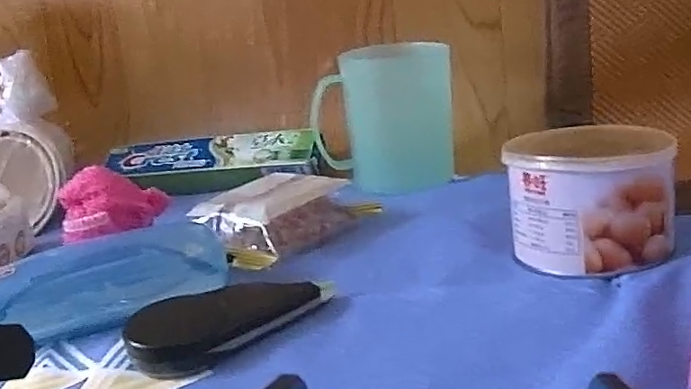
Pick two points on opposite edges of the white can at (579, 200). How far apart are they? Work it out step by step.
True span ≈ 7.6 cm
Endpoints: (510, 200), (674, 200)
Span in the image = 674 − 510 = 164 px
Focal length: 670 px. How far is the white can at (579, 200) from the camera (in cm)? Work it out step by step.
Depth = focal length × true span / span in the image = 670 × 7.6 / 164 = 31.0 cm
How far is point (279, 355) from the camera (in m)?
0.259
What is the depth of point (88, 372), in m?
0.252
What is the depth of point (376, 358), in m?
0.251
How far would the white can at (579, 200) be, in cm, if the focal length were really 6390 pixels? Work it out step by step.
Depth = focal length × true span / span in the image = 6390 × 7.6 / 164 = 296.1 cm
